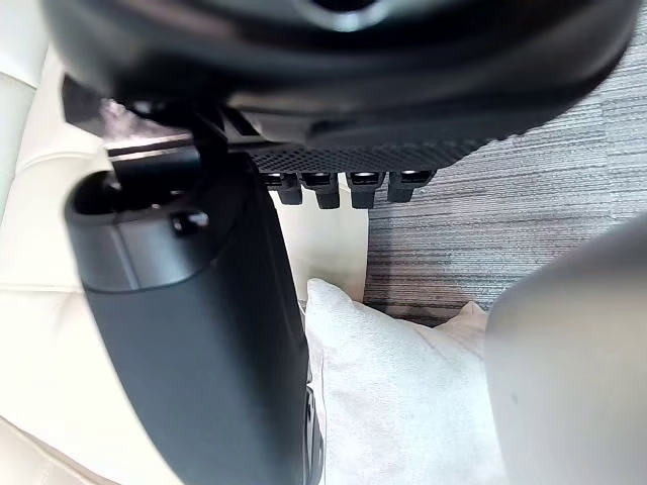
(1) Please tell me the depth of the surface at (533,445) as seen from the camera. Answer in inches.
Solution: 9.2
(2) Please tell me the depth of the surface at (540,327) as seen from the camera. Answer in inches.
Solution: 9.7
(3) Please tell me the depth of the surface at (590,374) as seen from the camera. Answer in inches.
Solution: 7.2
(4) Please tell me the depth of the surface at (491,209) as seen from the camera. Answer in inches.
Solution: 22.3
(5) Please tell me the depth of the surface at (397,437) as seen from the camera. Answer in inches.
Solution: 10.5
(6) Please tell me the depth of the surface at (18,135) as seen from the camera. Answer in inches.
Solution: 20.6
(7) Depth of the surface at (526,186) from the viewer, in inches?
Solution: 21.8
